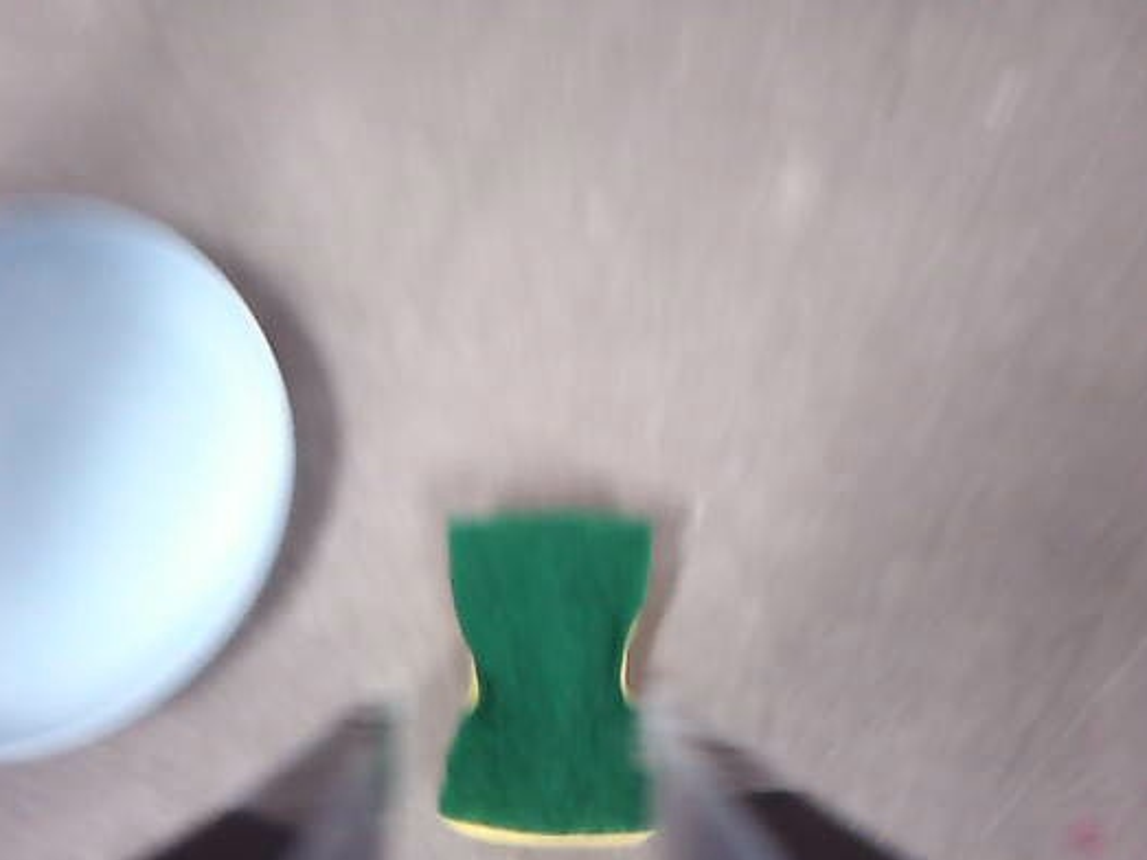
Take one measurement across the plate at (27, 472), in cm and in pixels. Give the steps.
Actual size ≈ 20.8 cm
Edges: (50, 205), (50, 753)
Size in the image = 753 - 205 = 548 px
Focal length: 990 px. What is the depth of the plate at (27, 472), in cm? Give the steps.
Distance from the camera = focal length × actual size / size in the image = 990 × 20.8 / 548 = 37.6 cm
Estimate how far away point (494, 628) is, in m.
0.317
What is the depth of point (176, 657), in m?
0.343
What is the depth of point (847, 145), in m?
0.388
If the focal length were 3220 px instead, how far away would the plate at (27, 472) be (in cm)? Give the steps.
Distance from the camera = focal length × actual size / size in the image = 3220 × 20.8 / 548 = 122.2 cm
